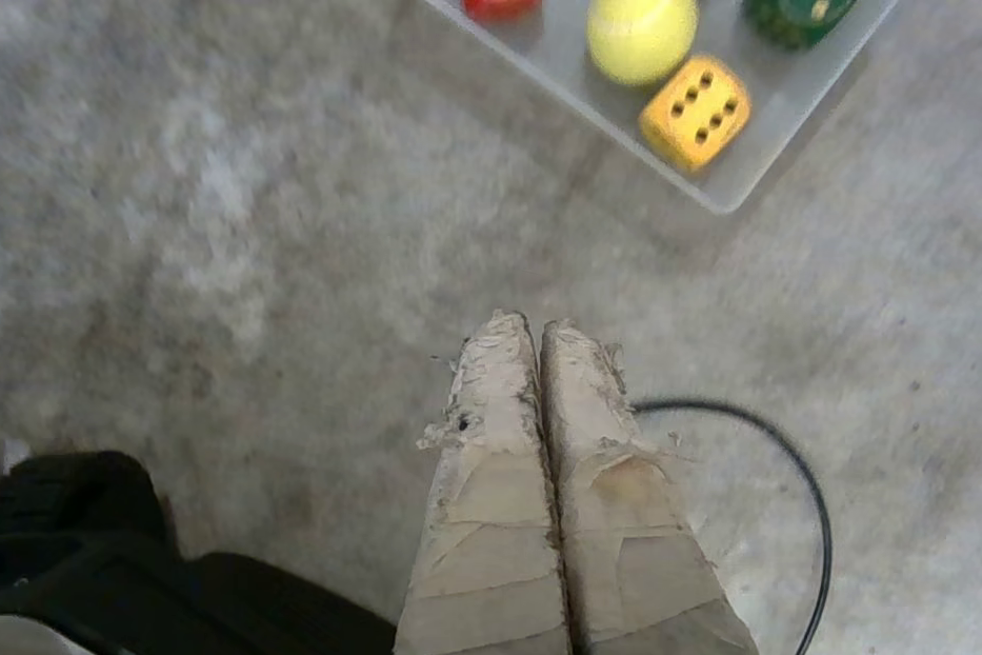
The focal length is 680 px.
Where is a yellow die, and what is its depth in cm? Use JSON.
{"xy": [697, 114], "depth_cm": 39.2}
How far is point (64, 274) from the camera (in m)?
0.491
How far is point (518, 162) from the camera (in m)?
0.454
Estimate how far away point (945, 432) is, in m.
0.475
